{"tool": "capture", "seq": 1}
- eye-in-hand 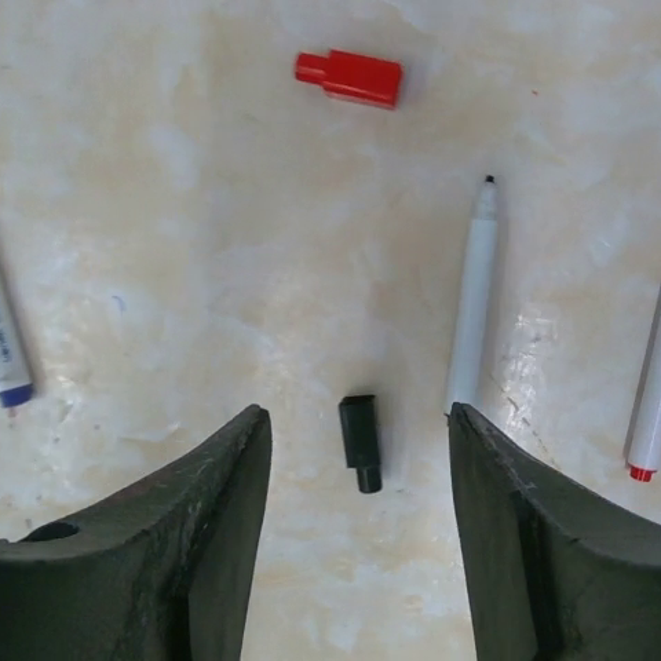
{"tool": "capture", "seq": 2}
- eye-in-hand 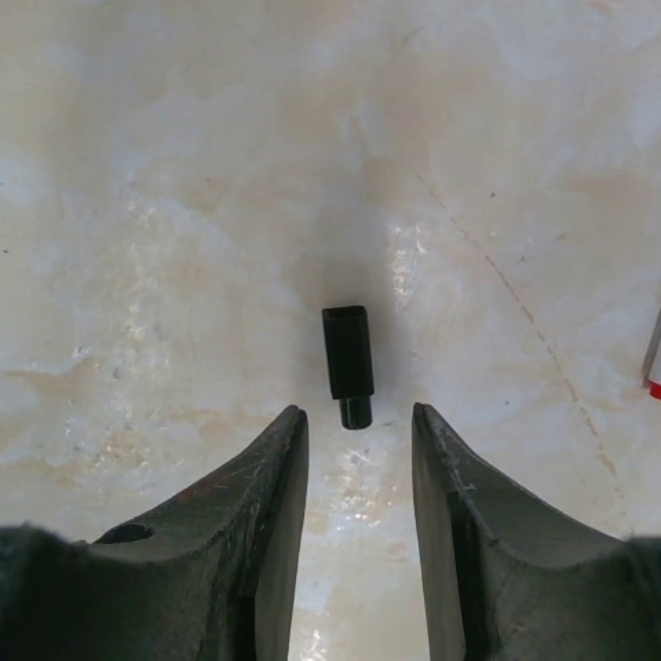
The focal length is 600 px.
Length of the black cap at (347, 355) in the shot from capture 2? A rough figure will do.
The true length of the black cap at (347, 355) in the shot from capture 2, not its pixel size, is 3 centimetres.

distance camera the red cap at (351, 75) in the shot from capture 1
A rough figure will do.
The distance between the lens and the red cap at (351, 75) in the shot from capture 1 is 19 centimetres.

